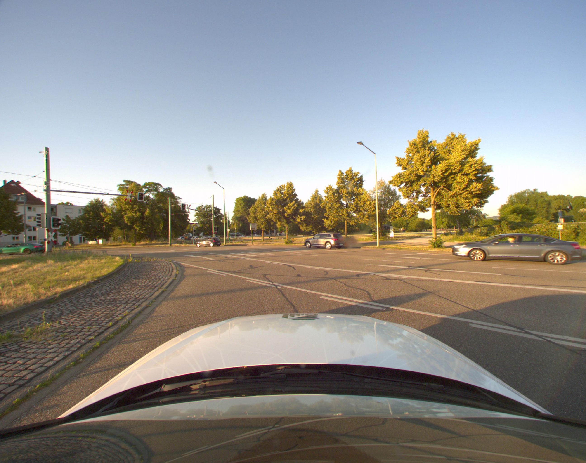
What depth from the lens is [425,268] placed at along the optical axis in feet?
30.2

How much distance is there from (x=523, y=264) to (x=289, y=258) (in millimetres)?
11386

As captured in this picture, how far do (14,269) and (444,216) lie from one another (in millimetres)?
54021

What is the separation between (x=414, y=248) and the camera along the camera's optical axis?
1838 cm

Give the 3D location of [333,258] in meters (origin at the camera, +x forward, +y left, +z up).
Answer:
(13.48, -2.22, -1.70)

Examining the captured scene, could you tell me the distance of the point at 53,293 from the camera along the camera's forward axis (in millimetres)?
5075

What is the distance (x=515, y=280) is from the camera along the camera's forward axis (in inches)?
269

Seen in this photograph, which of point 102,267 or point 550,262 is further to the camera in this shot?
point 550,262

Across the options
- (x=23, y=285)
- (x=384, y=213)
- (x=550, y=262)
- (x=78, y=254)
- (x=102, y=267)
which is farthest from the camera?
(x=384, y=213)

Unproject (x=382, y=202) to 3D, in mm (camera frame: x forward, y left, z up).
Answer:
(30552, -11960, 3857)

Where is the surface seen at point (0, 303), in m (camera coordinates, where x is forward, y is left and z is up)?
(4.35, 5.89, -1.44)

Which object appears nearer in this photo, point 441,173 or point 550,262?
point 550,262

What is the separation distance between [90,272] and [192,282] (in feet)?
14.9

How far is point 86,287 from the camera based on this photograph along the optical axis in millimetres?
5980

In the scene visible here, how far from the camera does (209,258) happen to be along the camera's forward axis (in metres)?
14.9

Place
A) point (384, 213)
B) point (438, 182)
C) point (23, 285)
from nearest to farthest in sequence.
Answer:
point (23, 285)
point (438, 182)
point (384, 213)

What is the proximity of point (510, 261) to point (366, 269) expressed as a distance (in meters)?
8.44

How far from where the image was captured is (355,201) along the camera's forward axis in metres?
25.2

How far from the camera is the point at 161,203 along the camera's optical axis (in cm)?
4765

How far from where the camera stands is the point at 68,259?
1266 cm

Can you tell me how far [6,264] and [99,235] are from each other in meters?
43.7

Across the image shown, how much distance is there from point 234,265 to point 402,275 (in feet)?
24.6

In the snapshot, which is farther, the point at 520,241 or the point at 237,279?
the point at 520,241
